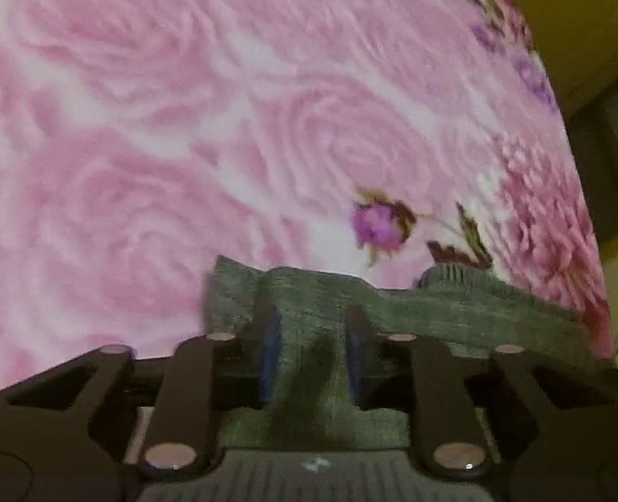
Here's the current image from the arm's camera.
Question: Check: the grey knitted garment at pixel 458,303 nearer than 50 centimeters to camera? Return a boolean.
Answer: true

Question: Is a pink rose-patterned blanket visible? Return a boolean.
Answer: true

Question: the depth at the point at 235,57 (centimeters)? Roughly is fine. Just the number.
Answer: 27

